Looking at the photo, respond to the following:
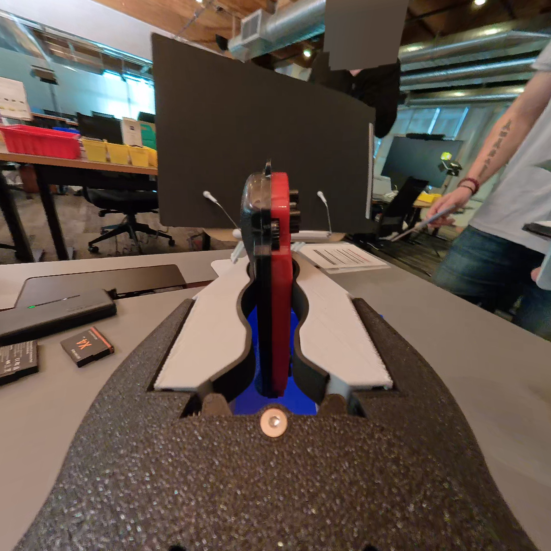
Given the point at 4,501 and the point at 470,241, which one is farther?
the point at 470,241

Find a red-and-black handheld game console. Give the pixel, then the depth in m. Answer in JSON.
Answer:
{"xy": [280, 313], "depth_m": 0.107}

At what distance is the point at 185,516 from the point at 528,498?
40.1 cm

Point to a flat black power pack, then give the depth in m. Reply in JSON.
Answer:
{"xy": [56, 313], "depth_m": 0.327}

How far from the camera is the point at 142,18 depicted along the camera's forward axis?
15.987 feet

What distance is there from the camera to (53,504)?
4.4 centimetres

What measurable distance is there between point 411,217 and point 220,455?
4.792 meters

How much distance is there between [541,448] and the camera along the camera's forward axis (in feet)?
0.976

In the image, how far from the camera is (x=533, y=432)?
0.316 metres

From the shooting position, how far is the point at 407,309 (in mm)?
555

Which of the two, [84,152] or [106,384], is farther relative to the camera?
[84,152]

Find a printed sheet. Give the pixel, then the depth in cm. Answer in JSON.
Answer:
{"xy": [343, 256], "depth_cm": 80.2}

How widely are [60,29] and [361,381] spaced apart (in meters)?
7.704

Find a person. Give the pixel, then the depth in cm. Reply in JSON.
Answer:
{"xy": [512, 193], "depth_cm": 65.4}

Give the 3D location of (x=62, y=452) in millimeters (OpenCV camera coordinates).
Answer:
(-195, 163, 213)

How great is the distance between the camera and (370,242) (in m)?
2.492

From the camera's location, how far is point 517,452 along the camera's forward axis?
287 mm

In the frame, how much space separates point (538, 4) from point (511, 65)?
678 mm

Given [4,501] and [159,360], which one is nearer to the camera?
[159,360]

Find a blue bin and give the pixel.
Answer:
[274, 402]

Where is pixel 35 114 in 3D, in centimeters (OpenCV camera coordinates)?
(-341.2, -228.2, 328.6)

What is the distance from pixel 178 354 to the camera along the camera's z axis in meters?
0.071

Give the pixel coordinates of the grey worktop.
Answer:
[178, 298]
